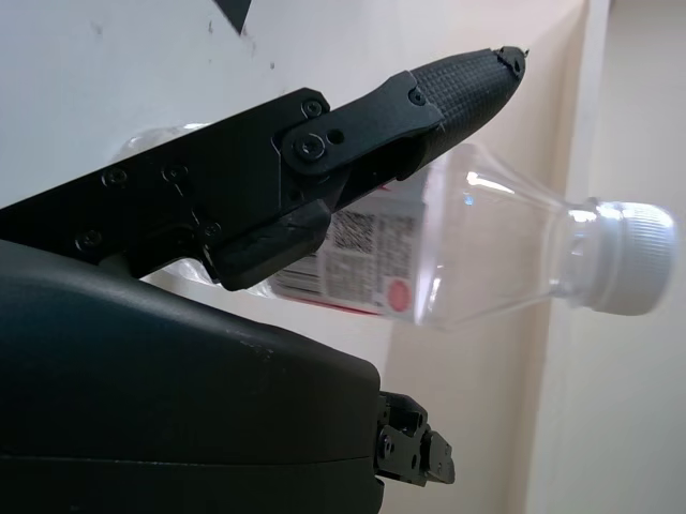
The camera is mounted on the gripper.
Q: What's the depth to the spot at 187,107?
A: Around 7.7 inches.
